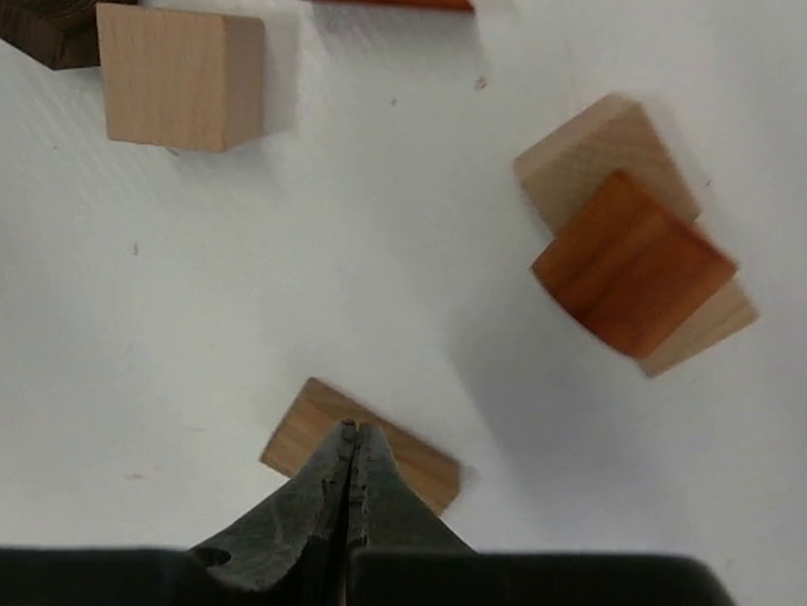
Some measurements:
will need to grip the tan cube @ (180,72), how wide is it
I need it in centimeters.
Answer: 3.8 centimeters
